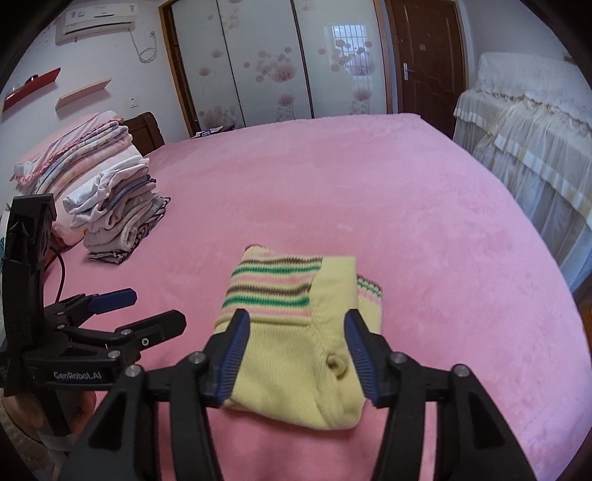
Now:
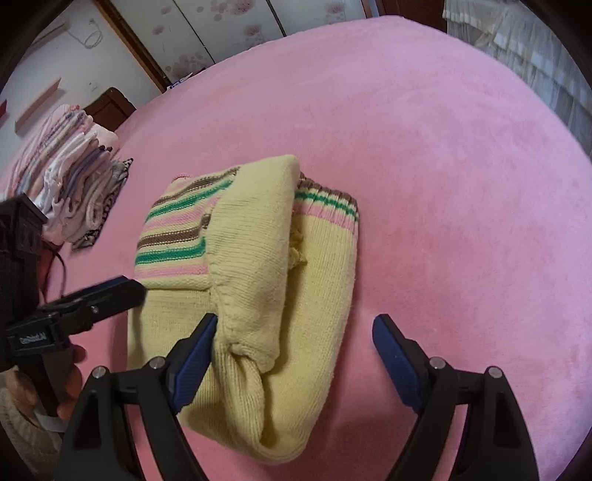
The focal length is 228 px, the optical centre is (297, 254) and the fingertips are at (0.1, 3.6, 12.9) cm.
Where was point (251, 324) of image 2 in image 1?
[342, 344]
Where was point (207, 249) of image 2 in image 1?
[311, 303]
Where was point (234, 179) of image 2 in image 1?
[321, 265]
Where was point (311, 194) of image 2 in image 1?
[359, 282]
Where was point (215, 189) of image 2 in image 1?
[308, 268]
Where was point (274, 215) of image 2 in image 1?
[351, 291]
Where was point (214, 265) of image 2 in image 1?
[317, 312]
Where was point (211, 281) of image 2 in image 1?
[314, 320]
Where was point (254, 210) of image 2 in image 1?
[340, 286]
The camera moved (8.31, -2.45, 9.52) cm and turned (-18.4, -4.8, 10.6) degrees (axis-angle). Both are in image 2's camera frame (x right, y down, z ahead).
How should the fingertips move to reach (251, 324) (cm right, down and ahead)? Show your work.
Match in image 1: (342, 344)
Lens distortion: small
With the camera's turn undone = (342, 344) rotated by (18.4, 4.8, -10.6) degrees = (367, 257)
Parallax in x = 367 - 251 = 116 px
Pixels from centre = 367 - 297 = 70 px
Depth = (focal length * move right - pixels from centre * move ahead) / parallax = (228 * 8.31 - 70 * 9.52) / 116 = (1894.68 - 666.4) / 116 = 1228.28 / 116 = 10.6 cm
Right of the camera ~ -2.2 cm
Down from the camera ~ 3.4 cm
Offset = (right, down, depth) - fingertips = (-2.2, 3.4, 10.6) - (0.1, 3.6, 12.9) = (-2.3, -0.2, -2.3) cm
Would closing now pinch that exact spot? maybe
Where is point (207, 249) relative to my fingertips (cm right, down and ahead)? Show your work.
Match in image 1: (311, 303)
Lens distortion: small
With the camera's turn undone = (311, 303) rotated by (18.4, 4.8, -10.6) degrees = (332, 224)
Parallax in x = 332 - 207 = 125 px
Pixels from centre = 332 - 297 = 35 px
Depth = (focal length * move right - pixels from centre * move ahead) / parallax = (228 * 8.31 - 35 * 9.52) / 125 = (1894.68 - 333.2) / 125 = 1561.48 / 125 = 12.5 cm
Right of the camera ~ -5.2 cm
Down from the camera ~ -0.3 cm
Offset = (right, down, depth) - fingertips = (-5.2, -0.3, 12.5) - (0.1, 3.6, 12.9) = (-5.3, -3.9, -0.4) cm
Would closing now pinch that exact spot? no
